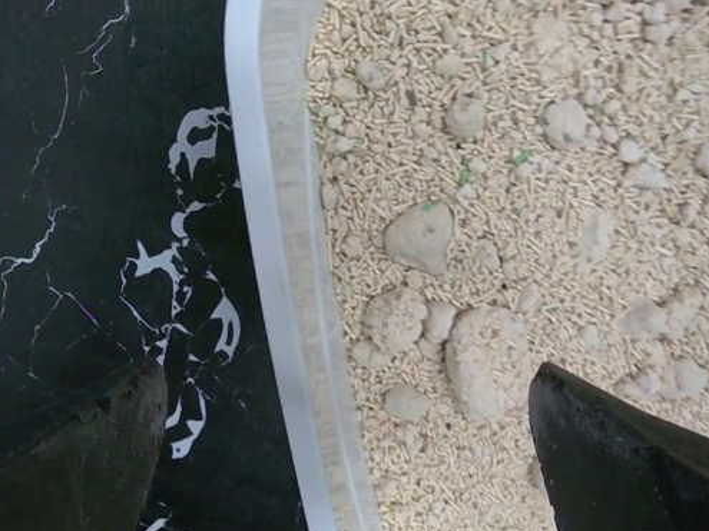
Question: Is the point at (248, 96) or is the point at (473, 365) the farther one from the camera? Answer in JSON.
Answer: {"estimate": "point at (473, 365)"}

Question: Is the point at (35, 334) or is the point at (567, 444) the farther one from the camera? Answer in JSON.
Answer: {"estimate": "point at (35, 334)"}

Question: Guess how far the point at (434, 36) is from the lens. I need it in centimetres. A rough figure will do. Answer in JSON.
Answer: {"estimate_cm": 21}

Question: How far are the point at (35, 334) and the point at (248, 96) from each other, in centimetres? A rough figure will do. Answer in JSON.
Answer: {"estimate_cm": 16}

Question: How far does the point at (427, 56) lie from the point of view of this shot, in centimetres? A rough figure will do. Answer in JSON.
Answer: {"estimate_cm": 21}

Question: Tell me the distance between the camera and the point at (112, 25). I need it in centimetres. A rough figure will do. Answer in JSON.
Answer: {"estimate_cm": 23}

